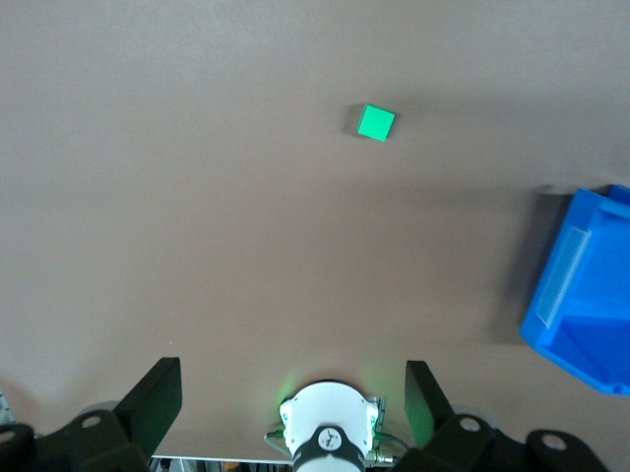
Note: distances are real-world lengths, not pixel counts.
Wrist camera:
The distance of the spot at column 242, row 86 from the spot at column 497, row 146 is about 34 centimeters.
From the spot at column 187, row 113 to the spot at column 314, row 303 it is 34 centimeters.
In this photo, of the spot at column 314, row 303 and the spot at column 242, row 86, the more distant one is the spot at column 314, row 303.
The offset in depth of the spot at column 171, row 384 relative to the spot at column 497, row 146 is -36 centimeters.
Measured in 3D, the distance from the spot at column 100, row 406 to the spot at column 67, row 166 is 48 centimeters.
